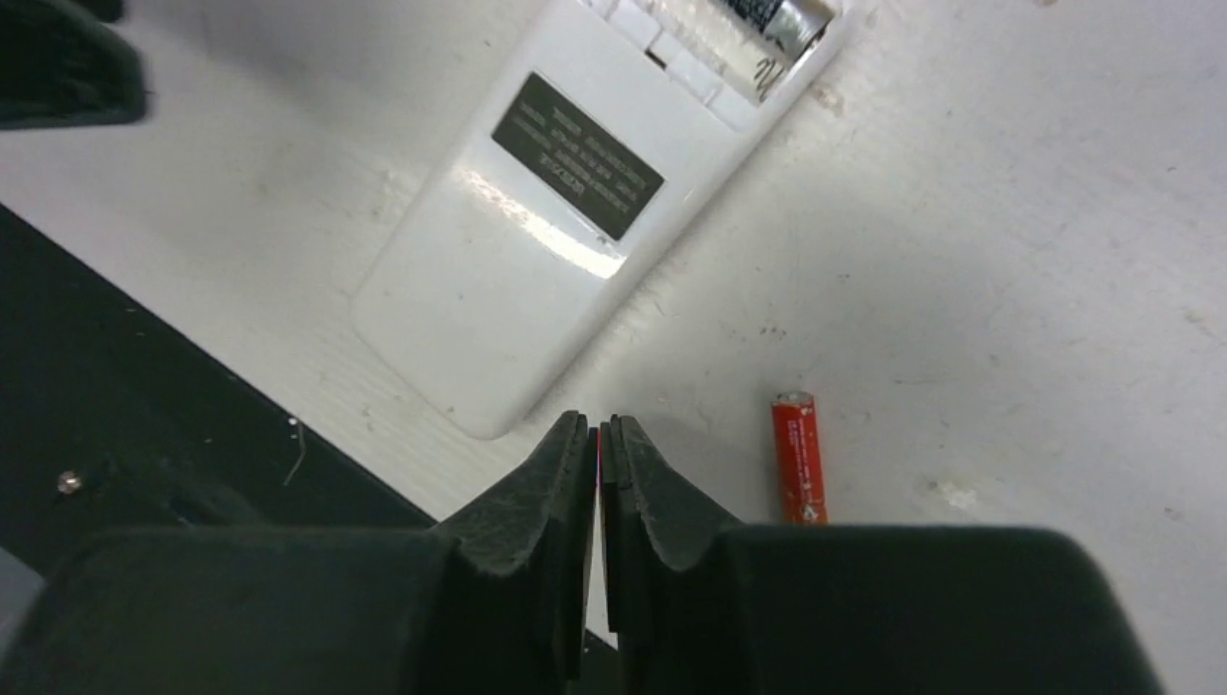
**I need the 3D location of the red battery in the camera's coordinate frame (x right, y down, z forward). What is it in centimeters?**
(4.4, 1.5, 14.9)

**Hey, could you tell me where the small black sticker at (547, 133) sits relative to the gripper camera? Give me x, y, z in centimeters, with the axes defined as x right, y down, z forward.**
(-1.3, -4.6, 13.7)

